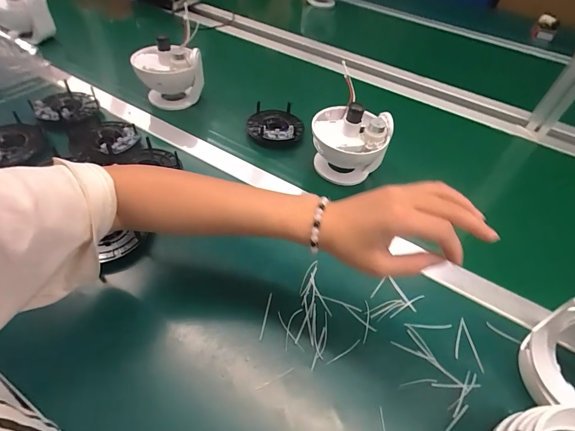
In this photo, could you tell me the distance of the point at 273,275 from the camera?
0.407 m

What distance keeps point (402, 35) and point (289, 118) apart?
2.934 ft

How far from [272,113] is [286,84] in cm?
44.8

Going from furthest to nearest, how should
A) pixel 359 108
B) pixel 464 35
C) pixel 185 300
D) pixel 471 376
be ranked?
pixel 464 35, pixel 359 108, pixel 185 300, pixel 471 376

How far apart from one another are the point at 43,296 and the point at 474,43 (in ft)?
4.730

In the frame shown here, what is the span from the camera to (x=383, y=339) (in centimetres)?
35.8

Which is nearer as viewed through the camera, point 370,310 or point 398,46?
point 370,310

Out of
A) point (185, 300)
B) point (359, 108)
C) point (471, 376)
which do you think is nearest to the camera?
point (471, 376)

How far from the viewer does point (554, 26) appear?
113.4cm

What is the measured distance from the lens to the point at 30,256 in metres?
0.237

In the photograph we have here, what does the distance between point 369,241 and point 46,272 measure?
258 millimetres

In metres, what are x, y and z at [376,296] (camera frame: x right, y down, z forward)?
(0.108, 0.097, 0.391)

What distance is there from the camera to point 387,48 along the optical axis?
4.111ft

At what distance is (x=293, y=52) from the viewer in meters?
0.869

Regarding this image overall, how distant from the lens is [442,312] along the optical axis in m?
0.385

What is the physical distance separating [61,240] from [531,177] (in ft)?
2.987

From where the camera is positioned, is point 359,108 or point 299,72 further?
point 299,72

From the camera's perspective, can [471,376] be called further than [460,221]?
Yes

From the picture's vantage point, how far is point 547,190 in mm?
757

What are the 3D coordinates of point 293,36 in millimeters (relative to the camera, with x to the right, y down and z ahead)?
(16, -498, 908)

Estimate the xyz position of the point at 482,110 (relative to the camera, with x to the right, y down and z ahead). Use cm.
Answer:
(46.4, -24.9, 77.5)

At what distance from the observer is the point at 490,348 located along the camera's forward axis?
0.361 meters

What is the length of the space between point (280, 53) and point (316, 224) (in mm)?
738
